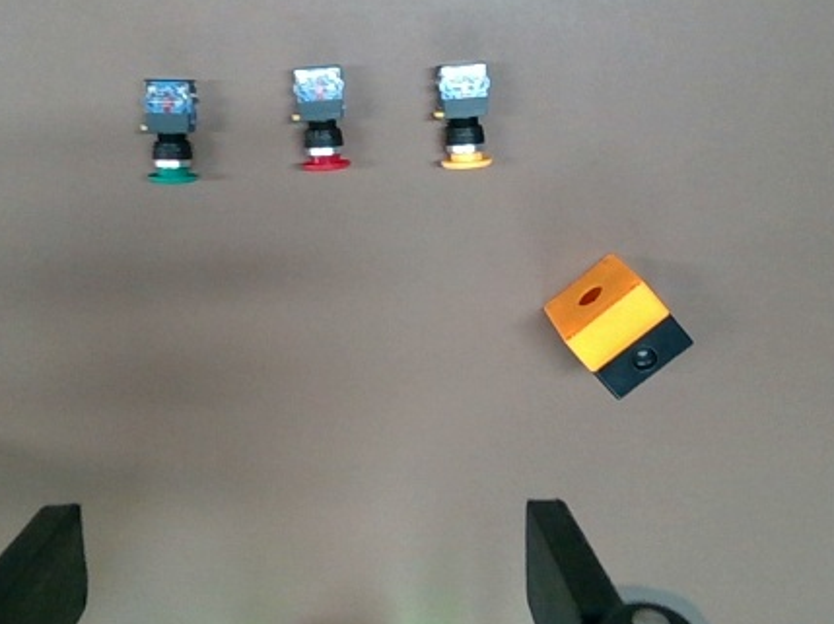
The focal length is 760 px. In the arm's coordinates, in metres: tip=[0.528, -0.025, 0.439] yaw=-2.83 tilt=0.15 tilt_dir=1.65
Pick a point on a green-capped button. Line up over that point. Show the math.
Green-capped button: at (172, 131)
Going straight down, the gripper lands at: (354, 170)
Gap right in the image ≈ -0.134 m
Gap up in the image ≈ 0.036 m
Image right, in the arm's axes = (cos(yaw), sin(yaw)) = (cos(-2.83), sin(-2.83)) = (-0.952, -0.307)
Image up, in the arm's axes = (-sin(yaw), cos(yaw)) = (0.307, -0.952)
Move = gap right × image right + gap up × image up = -0.134 × (-0.952, -0.307) + 0.036 × (0.307, -0.952) = (0.139, 0.007) m
Goal = tip + move = (0.528, -0.025) + (0.139, 0.007) = (0.667, -0.018) m
Length of the move = √(0.139² + 0.007²) = 0.139 m
Lined up before the move (within 0.02 m)? 0.139 ≥ 0.02, so no
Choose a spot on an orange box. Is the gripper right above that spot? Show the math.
Orange box: at (615, 323)
Going straight down, the gripper lands at: (354, 170)
Gap right in the image ≈ 0.191 m
Gap up in the image ≈ -0.101 m
Image right, in the arm's axes = (cos(yaw), sin(yaw)) = (cos(-2.83), sin(-2.83)) = (-0.952, -0.307)
Image up, in the arm's axes = (-sin(yaw), cos(yaw)) = (0.307, -0.952)
Move = gap right × image right + gap up × image up = 0.191 × (-0.952, -0.307) + (-0.101) × (0.307, -0.952) = (-0.213, 0.038) m
Goal = tip + move = (0.528, -0.025) + (-0.213, 0.038) = (0.315, 0.013) m
Length of the move = √((-0.213)² + 0.038²) = 0.216 m
Lined up (within 0.02 m)? 0.216 ≥ 0.02, so no
